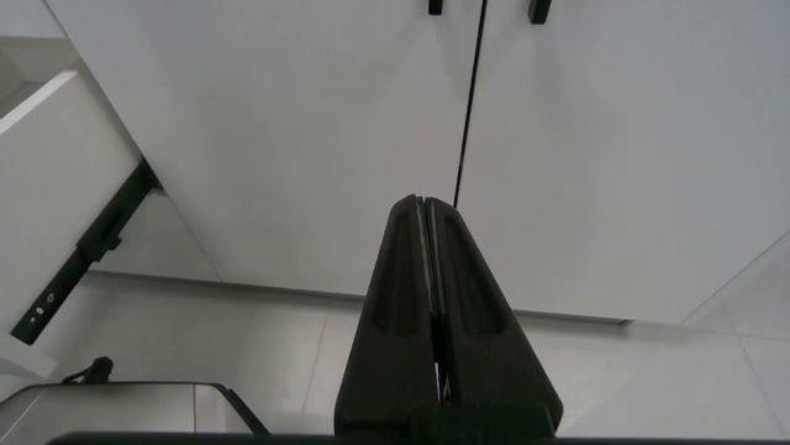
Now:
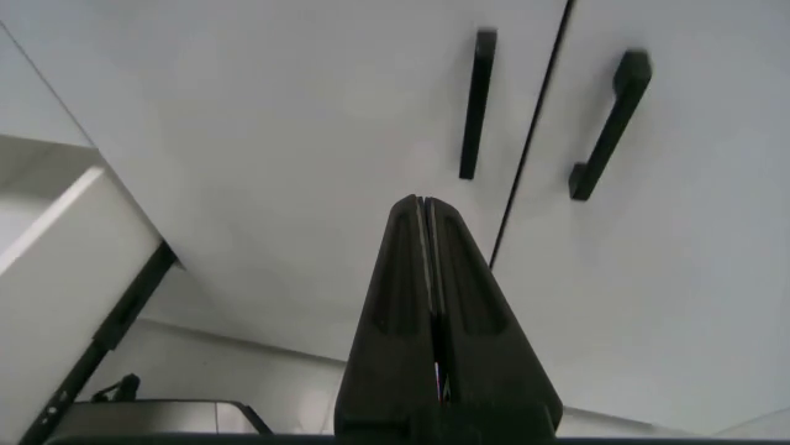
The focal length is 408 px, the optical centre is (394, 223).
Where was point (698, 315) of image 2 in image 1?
[659, 169]
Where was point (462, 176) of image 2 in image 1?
[431, 12]
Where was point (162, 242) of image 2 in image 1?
[141, 161]
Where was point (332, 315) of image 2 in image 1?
[317, 231]
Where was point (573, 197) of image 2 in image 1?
[532, 22]
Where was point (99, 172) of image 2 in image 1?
[74, 73]
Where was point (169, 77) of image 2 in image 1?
out of view
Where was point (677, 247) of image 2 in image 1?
[631, 83]
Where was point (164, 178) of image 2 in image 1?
[141, 67]
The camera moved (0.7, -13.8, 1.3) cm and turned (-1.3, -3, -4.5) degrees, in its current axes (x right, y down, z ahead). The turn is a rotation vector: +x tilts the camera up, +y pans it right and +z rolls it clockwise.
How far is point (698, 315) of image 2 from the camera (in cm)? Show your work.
In image 1: (659, 169)
Lens distortion: small
With the camera's turn undone = (659, 169) rotated by (1.3, 3, 4.5) degrees = (695, 180)
Disparity in y = 180 − 315 = -135 px
Pixels from centre = 180 − 223 = -43 px
Depth = (focal length × move down − pixels from centre × move ahead) / disparity = (408 × (-13.8) − (-43) × 1.3) / (-135) = (-5630.4 − (-55.9)) / (-135) = -5574.5 / (-135) = 41.3 cm
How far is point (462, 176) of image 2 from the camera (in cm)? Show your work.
In image 1: (431, 12)
Lens distortion: small
With the camera's turn undone = (431, 12) rotated by (1.3, 3, 4.5) degrees = (470, 3)
Disparity in y = 3 − 176 = -173 px
Pixels from centre = 3 − 223 = -220 px
Depth = (focal length × move down − pixels from centre × move ahead) / disparity = (408 × (-13.8) − (-220) × 1.3) / (-173) = (-5630.4 − (-286)) / (-173) = -5344.4 / (-173) = 30.9 cm
